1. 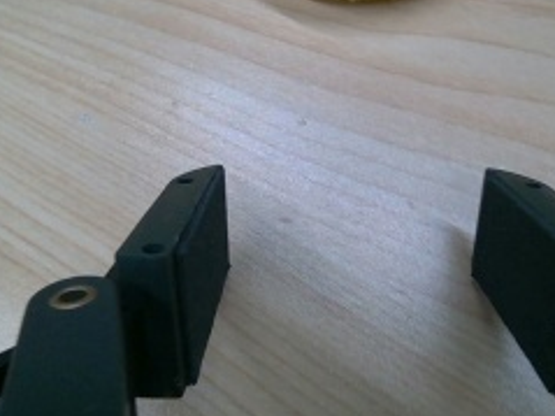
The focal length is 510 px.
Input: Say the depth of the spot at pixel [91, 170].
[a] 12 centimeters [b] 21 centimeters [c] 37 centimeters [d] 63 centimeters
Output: [a] 12 centimeters
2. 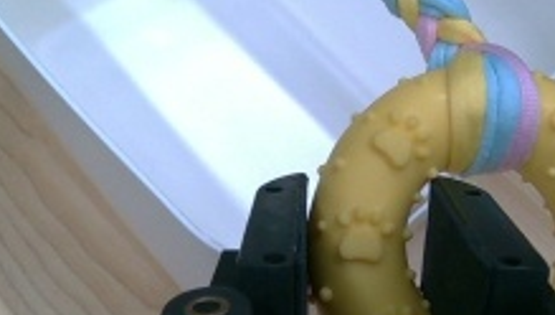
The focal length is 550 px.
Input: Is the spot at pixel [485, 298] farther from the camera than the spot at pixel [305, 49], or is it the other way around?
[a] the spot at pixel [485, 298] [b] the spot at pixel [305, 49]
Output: [b] the spot at pixel [305, 49]
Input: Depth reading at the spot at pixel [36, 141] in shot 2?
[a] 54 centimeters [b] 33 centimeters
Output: [b] 33 centimeters
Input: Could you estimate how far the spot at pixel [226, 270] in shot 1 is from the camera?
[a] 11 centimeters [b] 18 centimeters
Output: [a] 11 centimeters
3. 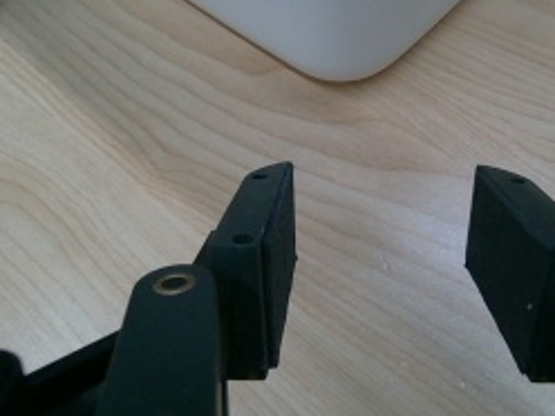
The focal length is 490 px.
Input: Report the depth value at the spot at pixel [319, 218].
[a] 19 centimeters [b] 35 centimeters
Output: [a] 19 centimeters
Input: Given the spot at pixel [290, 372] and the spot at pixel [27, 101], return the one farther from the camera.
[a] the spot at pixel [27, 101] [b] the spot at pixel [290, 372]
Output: [a] the spot at pixel [27, 101]
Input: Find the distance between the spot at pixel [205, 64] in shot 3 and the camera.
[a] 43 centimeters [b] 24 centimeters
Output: [b] 24 centimeters
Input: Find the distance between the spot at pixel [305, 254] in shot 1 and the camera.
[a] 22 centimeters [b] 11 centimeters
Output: [b] 11 centimeters
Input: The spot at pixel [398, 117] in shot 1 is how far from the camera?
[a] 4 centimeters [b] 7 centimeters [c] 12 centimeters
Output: [c] 12 centimeters
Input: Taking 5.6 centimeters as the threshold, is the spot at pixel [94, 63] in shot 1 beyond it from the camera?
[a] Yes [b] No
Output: [a] Yes
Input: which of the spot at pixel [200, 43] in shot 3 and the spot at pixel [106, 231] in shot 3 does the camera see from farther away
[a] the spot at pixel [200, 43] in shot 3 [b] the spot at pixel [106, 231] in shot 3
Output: [a] the spot at pixel [200, 43] in shot 3
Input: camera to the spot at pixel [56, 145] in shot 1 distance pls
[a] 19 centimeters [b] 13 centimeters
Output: [b] 13 centimeters
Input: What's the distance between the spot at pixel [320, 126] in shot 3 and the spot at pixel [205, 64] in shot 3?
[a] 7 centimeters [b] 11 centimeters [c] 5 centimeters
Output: [a] 7 centimeters
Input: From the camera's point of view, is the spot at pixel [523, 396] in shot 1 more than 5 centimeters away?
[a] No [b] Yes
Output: [b] Yes
